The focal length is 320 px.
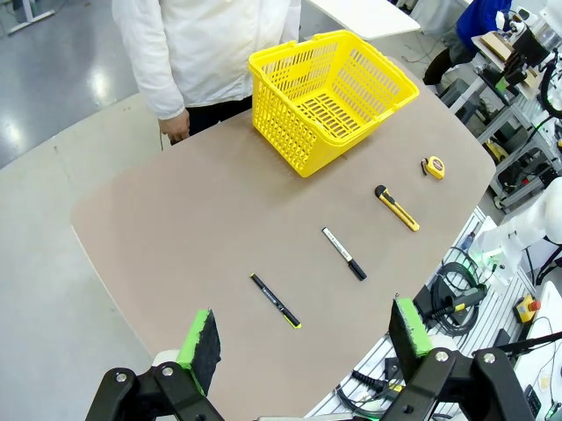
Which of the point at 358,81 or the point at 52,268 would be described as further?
the point at 52,268

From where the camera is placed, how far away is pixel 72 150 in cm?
148.8

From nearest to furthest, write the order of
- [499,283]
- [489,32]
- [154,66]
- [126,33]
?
[126,33]
[154,66]
[499,283]
[489,32]

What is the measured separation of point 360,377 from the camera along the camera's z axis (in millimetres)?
702

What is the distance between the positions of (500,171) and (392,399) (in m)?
2.090

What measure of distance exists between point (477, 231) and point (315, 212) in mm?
702

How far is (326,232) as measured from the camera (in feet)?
2.185

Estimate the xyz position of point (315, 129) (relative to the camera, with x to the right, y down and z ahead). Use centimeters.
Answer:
(5.1, -16.8, 53.1)

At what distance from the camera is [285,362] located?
546mm

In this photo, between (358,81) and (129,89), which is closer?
(358,81)

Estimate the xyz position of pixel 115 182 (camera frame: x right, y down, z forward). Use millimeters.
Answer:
(-351, -89, 585)

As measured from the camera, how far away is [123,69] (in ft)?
5.905

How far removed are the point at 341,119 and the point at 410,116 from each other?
0.910 feet

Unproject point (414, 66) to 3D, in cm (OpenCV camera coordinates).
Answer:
(125.7, -156.4, 265.6)

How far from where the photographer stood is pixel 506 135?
2.217 meters

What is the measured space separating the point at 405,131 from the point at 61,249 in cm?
156.8

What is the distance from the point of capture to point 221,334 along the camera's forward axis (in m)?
0.536

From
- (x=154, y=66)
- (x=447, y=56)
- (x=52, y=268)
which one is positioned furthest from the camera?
(x=447, y=56)

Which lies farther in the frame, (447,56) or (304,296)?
(447,56)

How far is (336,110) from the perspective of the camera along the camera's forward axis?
0.831m

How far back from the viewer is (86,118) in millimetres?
1586

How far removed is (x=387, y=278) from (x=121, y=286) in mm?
547

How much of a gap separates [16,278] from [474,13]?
3254 mm
